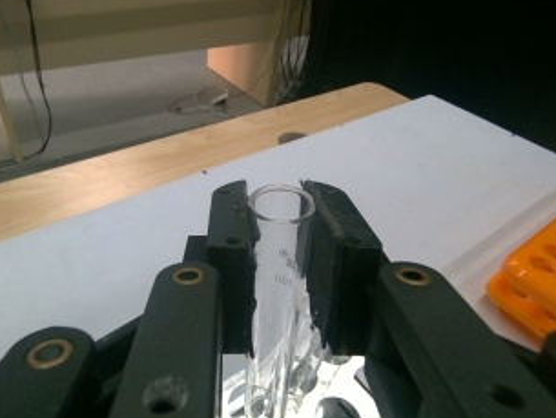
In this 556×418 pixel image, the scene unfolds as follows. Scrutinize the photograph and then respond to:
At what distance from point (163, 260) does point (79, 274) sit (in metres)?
0.060

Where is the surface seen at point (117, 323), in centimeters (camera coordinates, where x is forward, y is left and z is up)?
(24.4, 10.3, -7.4)

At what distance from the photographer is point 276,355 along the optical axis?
10.0 centimetres

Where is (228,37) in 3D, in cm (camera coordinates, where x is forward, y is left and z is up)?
(168.4, 21.4, 73.5)

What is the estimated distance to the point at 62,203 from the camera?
1.133 ft

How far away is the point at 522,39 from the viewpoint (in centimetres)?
104.2

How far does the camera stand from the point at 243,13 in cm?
165.5

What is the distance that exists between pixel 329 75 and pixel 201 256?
1.467 meters

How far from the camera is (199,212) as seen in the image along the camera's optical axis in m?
0.338

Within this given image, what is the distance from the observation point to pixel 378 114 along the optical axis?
1.763ft

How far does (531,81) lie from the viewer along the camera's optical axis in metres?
1.053

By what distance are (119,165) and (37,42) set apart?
1163 mm

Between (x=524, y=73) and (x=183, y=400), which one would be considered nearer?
(x=183, y=400)

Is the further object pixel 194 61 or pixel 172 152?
pixel 194 61

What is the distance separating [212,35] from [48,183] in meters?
1.447

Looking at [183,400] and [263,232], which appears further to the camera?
[263,232]

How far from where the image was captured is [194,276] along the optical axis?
74mm
